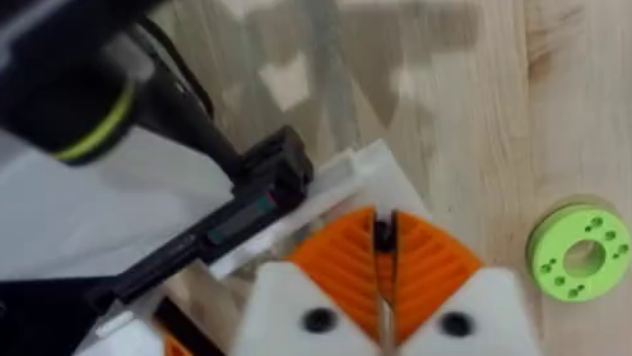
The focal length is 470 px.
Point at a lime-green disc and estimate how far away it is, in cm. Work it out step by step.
Position in the image: (581, 245)
Edges: (537, 284), (621, 221)
Span in the image = √((621 − 537)² + (284 − 221)²) = 105 px
Physical span ≈ 8.7 cm
Distance = focal length × physical span ÷ span in the image = 470 × 8.7 ÷ 105 = 38.9 cm
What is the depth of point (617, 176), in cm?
39.9
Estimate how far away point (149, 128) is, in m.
0.152
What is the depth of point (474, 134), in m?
0.376
